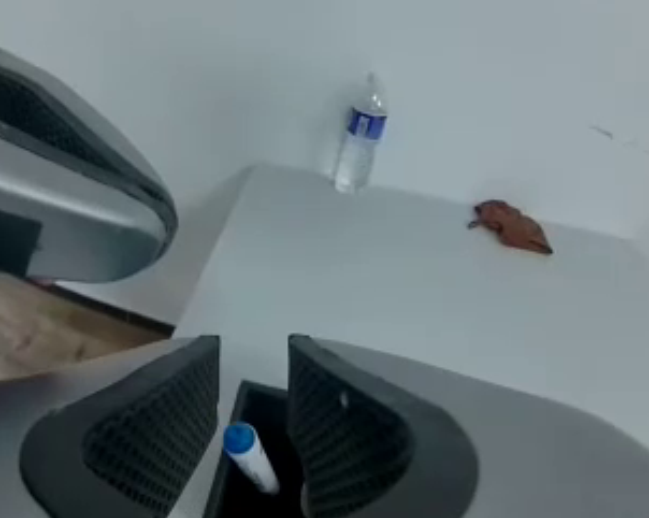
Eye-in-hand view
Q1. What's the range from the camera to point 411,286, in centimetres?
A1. 45.0 cm

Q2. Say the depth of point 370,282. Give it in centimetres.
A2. 43.8 cm

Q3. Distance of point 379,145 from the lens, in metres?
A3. 0.564 m

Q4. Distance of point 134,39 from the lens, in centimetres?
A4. 42.2 cm

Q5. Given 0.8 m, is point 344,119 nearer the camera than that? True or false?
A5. true

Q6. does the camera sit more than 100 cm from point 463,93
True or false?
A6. false

